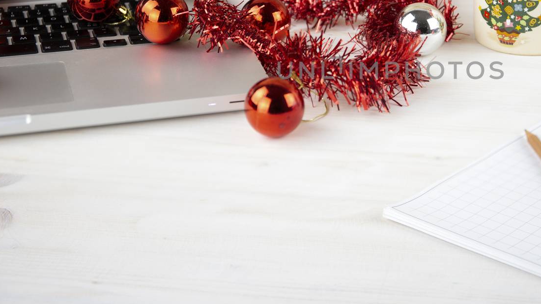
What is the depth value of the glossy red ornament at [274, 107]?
64.2cm
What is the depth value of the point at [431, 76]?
73.9cm
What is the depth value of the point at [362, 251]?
56.7cm
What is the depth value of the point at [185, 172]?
62.8cm
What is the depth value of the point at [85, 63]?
70.9cm
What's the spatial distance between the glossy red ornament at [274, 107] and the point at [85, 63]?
15.2cm
